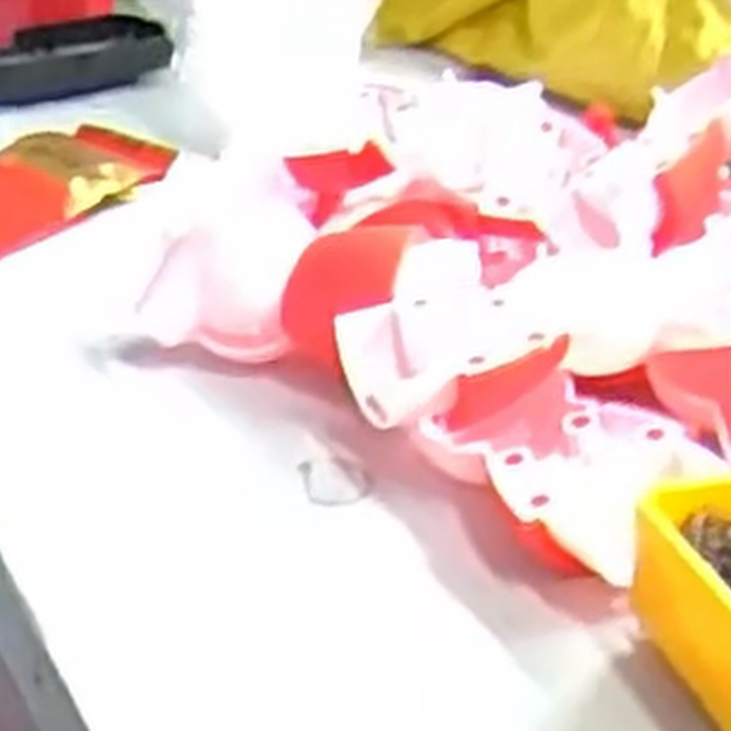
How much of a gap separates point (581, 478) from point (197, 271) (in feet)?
0.48

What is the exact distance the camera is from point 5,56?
0.76 meters

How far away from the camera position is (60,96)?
758 mm

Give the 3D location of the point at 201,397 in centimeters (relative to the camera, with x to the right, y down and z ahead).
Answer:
(-5.2, 1.0, 48.7)

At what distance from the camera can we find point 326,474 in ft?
1.47

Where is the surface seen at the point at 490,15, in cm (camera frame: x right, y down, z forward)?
(6.7, -18.7, 82.4)

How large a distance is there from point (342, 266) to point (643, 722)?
0.17 meters

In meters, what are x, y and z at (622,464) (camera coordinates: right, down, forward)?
(0.066, 0.025, 0.414)

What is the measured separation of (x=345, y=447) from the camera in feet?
1.51

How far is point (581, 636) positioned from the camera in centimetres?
38.9

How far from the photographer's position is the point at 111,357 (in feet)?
1.65

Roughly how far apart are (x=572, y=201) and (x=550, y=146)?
0.04 metres

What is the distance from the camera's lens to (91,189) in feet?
2.01

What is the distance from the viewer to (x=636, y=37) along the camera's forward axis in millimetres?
726

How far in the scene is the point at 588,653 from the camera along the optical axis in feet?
1.26
